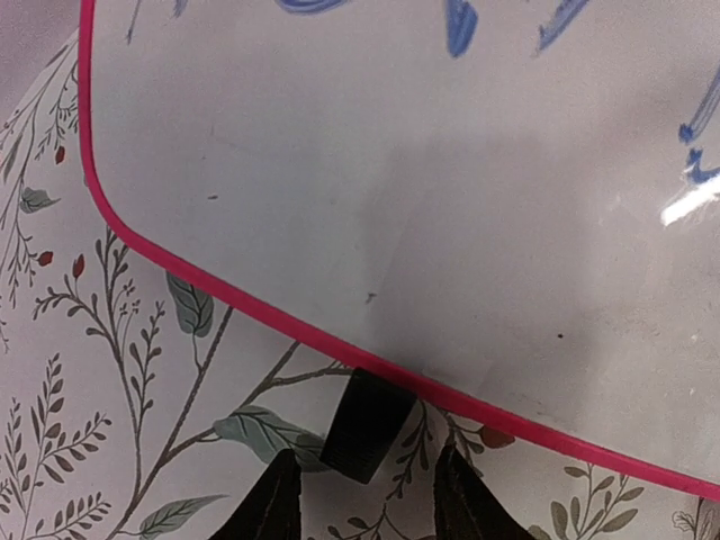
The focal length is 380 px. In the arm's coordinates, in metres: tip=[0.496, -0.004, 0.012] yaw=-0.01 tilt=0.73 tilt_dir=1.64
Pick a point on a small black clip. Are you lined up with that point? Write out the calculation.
Small black clip: at (374, 410)
Where the gripper would land if lowered vertically: (367, 463)
Gap right in the picture ≈ 0.003 m
Gap up in the picture ≈ 0.017 m
Picture right, in the arm's axes = (cos(yaw), sin(yaw)) = (cos(-0.01), sin(-0.01)) = (1.000, -0.010)
Picture up, in the arm's axes = (-sin(yaw), cos(yaw)) = (0.010, 1.000)
Move = gap right × picture right + gap up × picture up = 0.003 × (1.000, -0.010) + 0.017 × (0.010, 1.000) = (0.003, 0.017) m
Target = tip + move = (0.496, -0.004) + (0.003, 0.017) = (0.499, 0.013) m
Length of the move = √(0.003² + 0.017²) = 0.017 m
Lined up (within 0.02 m)? 0.017 < 0.02, so yes
